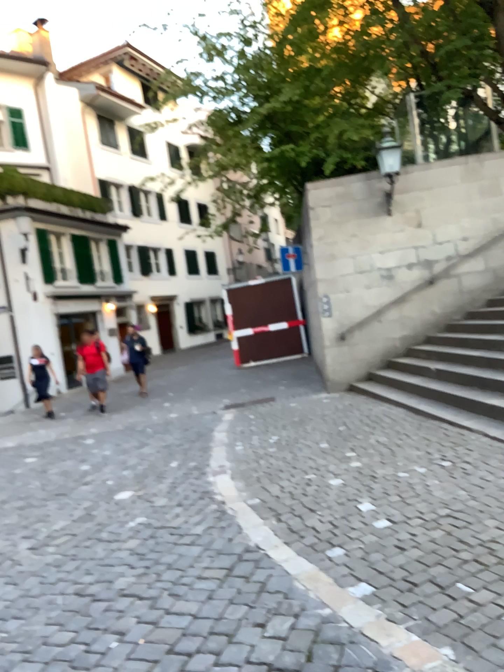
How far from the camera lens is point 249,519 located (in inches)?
159

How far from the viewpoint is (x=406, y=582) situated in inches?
110

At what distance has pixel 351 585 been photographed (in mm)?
2859

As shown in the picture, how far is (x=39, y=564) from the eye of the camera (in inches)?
147

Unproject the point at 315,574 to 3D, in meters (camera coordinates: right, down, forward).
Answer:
(0.35, 1.32, 3.04)

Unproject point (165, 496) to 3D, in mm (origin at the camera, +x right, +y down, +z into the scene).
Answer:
(-740, 1450, 4898)

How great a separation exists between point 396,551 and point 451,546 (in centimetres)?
30

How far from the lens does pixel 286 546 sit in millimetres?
3482

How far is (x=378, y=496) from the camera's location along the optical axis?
159 inches

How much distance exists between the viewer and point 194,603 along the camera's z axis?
2908 mm

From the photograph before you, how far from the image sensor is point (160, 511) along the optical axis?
4.51m

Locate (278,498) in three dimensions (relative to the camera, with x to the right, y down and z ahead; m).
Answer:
(0.21, 1.32, 4.38)

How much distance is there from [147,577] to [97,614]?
1.32 feet

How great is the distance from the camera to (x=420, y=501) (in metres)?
3.81
